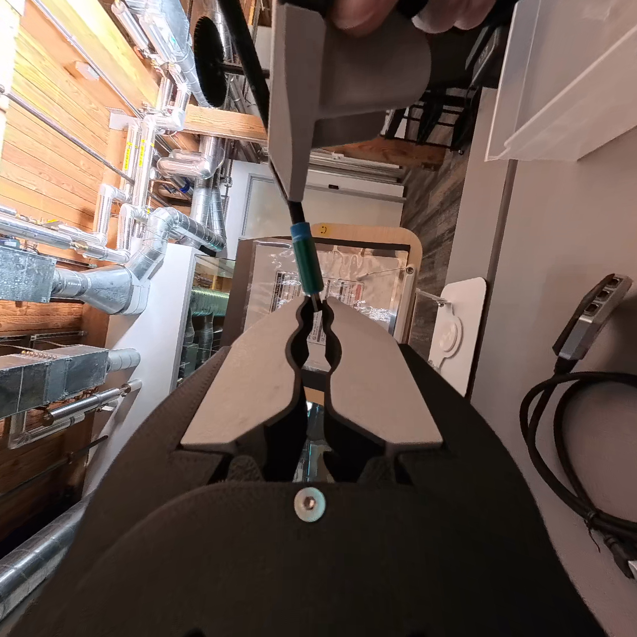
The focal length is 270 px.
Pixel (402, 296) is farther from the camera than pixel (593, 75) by 23.2 centimeters.
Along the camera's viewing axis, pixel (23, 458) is 244.8 centimeters out.
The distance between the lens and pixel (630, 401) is 22.6 centimeters.
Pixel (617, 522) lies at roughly 21.1 centimeters from the camera.
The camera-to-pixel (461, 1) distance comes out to 10.9 centimeters.
